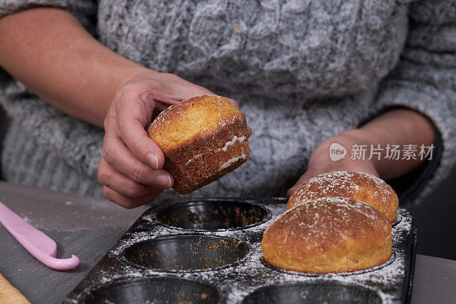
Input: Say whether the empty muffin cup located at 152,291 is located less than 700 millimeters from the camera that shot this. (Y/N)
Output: Y
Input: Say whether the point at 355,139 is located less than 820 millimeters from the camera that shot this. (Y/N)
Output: Y
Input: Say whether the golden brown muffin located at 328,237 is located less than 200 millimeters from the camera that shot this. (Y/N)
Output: N
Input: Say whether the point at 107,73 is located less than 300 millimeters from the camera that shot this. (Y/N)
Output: N
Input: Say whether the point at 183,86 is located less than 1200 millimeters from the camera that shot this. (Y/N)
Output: Y
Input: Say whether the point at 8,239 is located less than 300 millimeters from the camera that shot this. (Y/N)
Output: N
